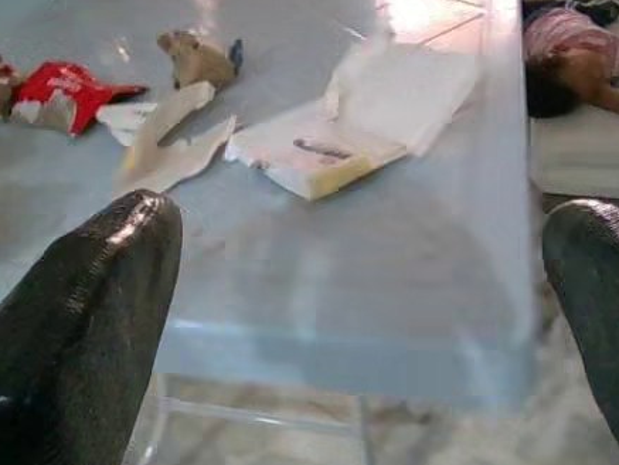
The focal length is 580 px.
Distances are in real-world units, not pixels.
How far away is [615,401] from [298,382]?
0.644ft

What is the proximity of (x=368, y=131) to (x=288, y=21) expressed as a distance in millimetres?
294

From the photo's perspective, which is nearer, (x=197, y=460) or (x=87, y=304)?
(x=87, y=304)

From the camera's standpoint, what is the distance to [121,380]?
0.08 metres

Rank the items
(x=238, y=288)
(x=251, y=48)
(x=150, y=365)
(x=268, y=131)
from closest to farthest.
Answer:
(x=150, y=365) → (x=238, y=288) → (x=268, y=131) → (x=251, y=48)

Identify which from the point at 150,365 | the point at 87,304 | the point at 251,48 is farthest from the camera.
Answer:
the point at 251,48

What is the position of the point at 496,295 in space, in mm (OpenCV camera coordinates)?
(77, 26, 241)

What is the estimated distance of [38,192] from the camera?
413 millimetres

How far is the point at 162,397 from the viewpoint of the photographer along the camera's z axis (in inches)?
38.44

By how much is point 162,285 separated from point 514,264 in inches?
7.58

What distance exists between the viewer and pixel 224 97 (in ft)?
1.53

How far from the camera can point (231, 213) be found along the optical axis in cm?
33.2

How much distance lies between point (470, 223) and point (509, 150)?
6.4 cm

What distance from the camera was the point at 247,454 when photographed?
1.02m

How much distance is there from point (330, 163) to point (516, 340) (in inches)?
5.72

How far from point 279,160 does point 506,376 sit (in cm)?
17.9

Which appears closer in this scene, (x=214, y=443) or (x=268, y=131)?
(x=268, y=131)

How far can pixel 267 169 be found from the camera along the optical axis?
1.125 ft

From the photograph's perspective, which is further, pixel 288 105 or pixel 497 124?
pixel 288 105

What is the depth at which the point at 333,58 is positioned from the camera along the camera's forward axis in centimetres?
48.5

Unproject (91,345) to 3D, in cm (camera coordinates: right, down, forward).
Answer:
(-2.5, 1.3, 6.8)

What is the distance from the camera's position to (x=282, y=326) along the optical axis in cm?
26.0

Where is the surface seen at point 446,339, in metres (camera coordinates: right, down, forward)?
(0.054, 0.042, 0.232)
